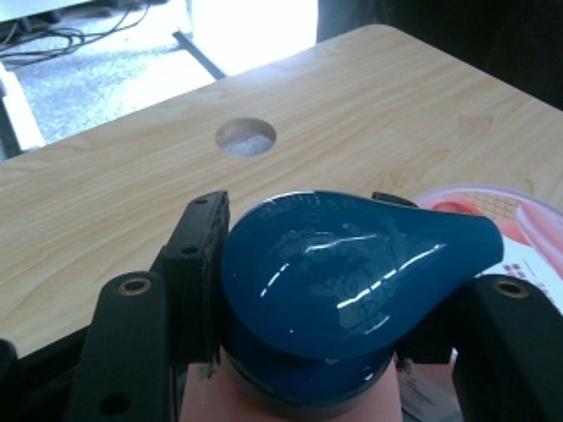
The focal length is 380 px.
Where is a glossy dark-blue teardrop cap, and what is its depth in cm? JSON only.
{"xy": [331, 282], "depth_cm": 6.9}
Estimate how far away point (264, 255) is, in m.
0.07
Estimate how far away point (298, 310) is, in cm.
6.7
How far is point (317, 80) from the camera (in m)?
0.37
